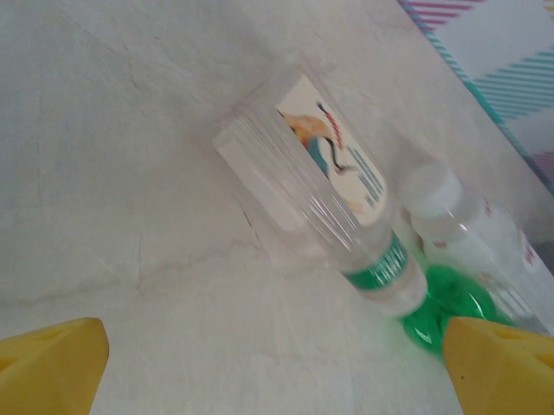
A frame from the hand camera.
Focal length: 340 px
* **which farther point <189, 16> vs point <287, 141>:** point <189, 16>
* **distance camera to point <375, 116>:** 27 centimetres
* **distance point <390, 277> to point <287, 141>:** 10 centimetres
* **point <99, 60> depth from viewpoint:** 16 centimetres
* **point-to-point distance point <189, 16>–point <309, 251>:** 15 centimetres
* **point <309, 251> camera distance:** 22 centimetres
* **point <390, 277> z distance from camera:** 19 centimetres
